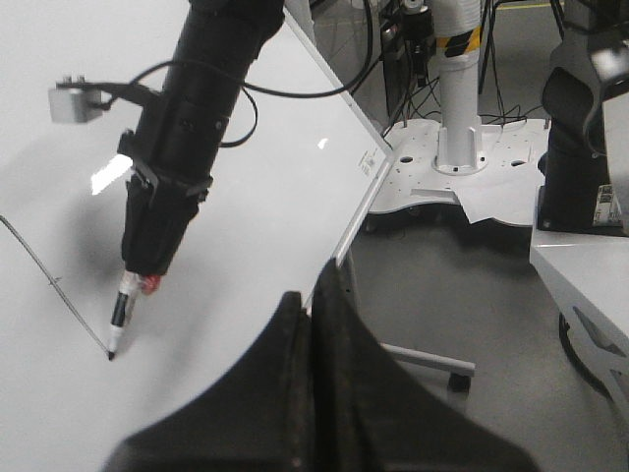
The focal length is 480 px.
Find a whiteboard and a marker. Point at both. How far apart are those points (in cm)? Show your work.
Whiteboard: pixel (285, 208), depth ≈ 60.4 cm
Marker: pixel (130, 284), depth ≈ 39.8 cm
Gap in the image plane ≈ 13.1 cm
Depth gap = 60.4 - 39.8 = 20.6 cm
Distance = sqrt(gap in the image plane^2 + depth gap^2) = sqrt(13.1^2 + 20.6^2) = 24.4 cm
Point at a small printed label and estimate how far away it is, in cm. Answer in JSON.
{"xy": [605, 211], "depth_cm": 46.4}
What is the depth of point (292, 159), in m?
0.645
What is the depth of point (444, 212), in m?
1.893
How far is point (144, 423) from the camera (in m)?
0.405
